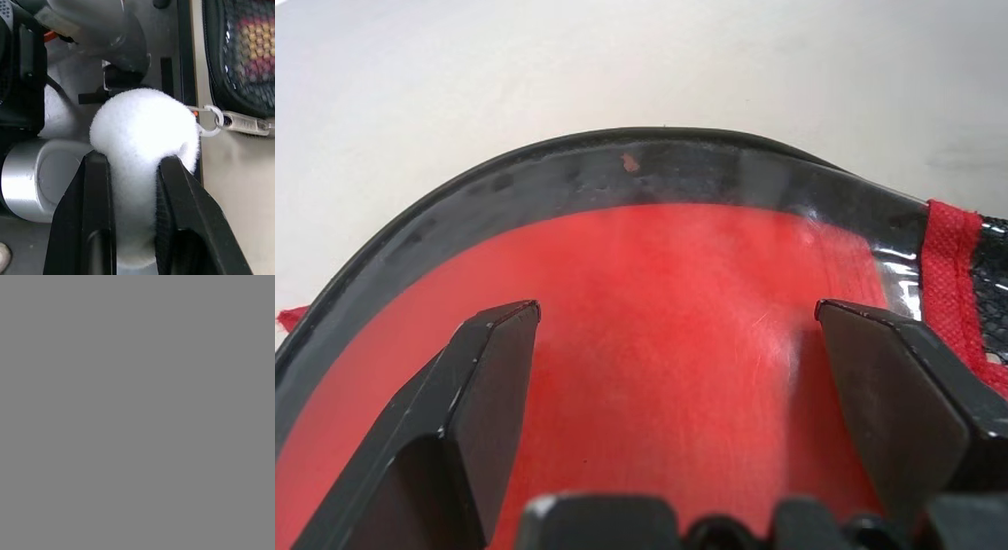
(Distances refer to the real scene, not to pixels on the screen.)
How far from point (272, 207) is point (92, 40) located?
32.5cm

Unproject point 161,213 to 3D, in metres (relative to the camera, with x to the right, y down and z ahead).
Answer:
(0.006, 0.020, 0.076)

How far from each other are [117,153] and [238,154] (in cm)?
12.0

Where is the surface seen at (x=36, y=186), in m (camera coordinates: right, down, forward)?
(-0.091, 0.044, 0.238)

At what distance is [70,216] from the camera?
66 millimetres

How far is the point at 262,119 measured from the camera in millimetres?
174

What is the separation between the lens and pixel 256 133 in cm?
17.7

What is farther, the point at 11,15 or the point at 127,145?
the point at 11,15

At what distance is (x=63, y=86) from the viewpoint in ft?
2.974

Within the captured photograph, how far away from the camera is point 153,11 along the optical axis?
94.9cm

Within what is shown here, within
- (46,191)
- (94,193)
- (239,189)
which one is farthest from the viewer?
(46,191)

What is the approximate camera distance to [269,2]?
6.76 inches

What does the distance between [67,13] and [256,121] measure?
252 millimetres

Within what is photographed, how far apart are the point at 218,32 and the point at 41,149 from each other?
0.177 meters

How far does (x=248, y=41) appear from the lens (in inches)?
6.66

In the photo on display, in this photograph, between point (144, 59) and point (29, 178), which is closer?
point (29, 178)

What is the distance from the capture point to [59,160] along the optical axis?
0.895 feet

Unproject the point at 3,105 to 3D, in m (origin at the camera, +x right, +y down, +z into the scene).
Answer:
(-0.110, -0.027, 0.212)

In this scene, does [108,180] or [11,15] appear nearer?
[108,180]

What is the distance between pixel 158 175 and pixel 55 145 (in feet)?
0.692

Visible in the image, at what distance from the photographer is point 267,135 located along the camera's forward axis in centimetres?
17.8

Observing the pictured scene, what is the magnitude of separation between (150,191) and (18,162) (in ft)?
0.648

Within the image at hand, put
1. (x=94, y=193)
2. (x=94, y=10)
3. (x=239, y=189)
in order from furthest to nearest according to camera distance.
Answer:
1. (x=94, y=10)
2. (x=239, y=189)
3. (x=94, y=193)
